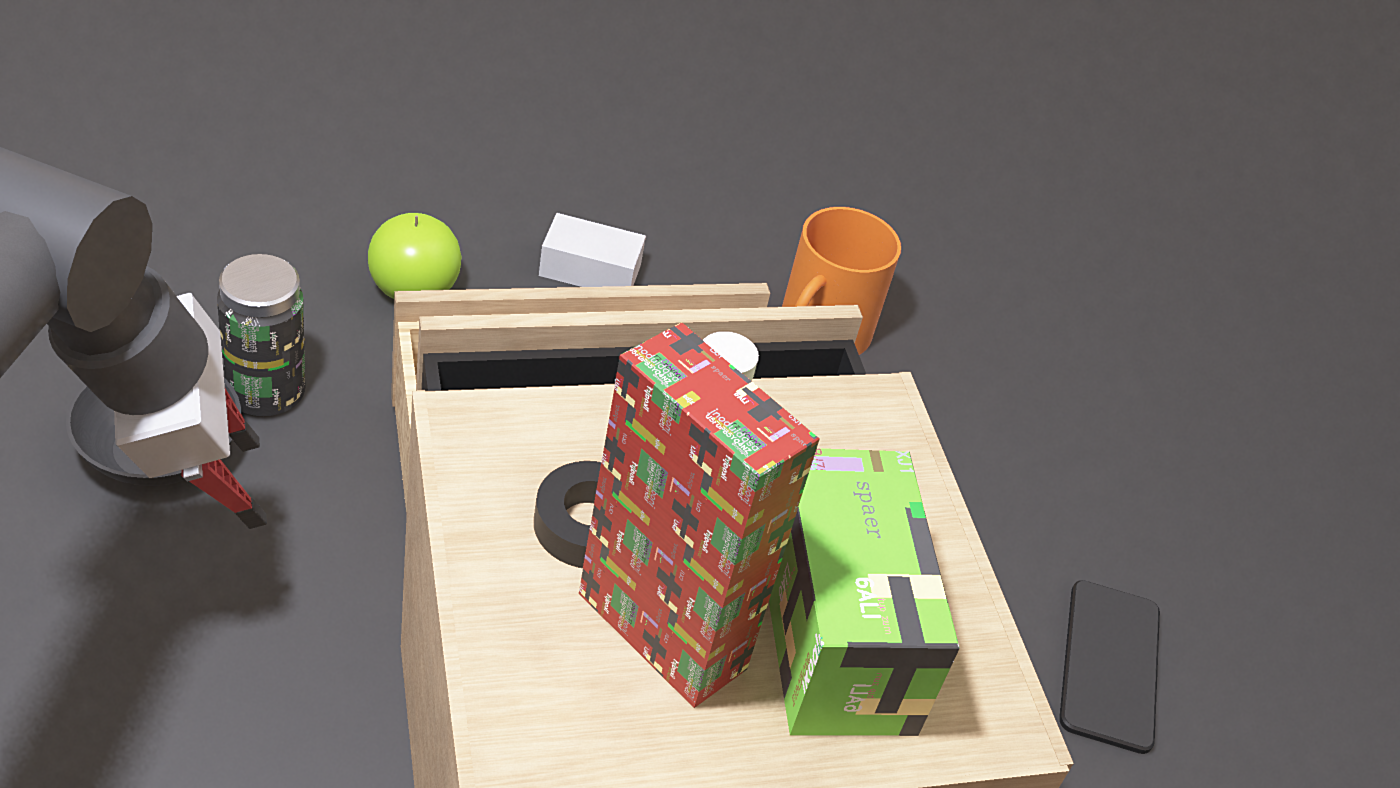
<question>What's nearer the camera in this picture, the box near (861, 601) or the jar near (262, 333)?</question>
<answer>box</answer>
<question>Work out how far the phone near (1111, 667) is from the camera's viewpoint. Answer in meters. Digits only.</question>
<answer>1.18</answer>
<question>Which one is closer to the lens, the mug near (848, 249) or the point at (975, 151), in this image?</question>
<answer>mug near (848, 249)</answer>
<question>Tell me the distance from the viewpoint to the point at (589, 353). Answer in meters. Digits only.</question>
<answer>1.02</answer>
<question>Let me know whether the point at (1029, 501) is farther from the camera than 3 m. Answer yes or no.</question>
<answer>No</answer>
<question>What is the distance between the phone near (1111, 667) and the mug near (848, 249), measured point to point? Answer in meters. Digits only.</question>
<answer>0.44</answer>
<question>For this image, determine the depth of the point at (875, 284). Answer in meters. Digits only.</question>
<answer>1.33</answer>
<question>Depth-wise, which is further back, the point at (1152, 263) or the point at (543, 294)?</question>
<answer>point at (1152, 263)</answer>
